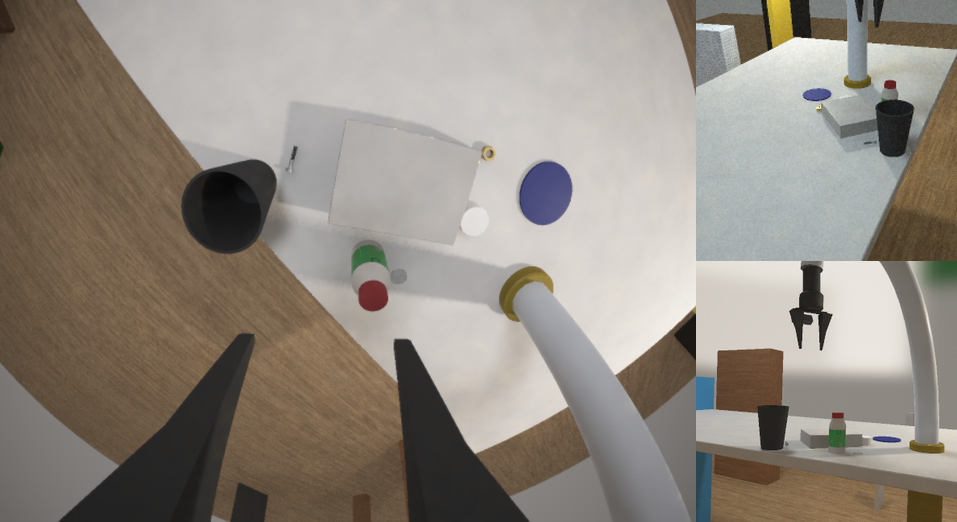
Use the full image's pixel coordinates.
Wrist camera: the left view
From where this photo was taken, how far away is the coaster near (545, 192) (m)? 0.349 m
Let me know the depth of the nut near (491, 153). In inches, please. 12.9 in
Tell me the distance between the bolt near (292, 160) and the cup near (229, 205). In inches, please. 3.4 in
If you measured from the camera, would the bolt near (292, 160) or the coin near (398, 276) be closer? the bolt
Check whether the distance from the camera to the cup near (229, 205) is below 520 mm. yes
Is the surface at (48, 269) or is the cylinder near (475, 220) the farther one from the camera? the surface at (48, 269)
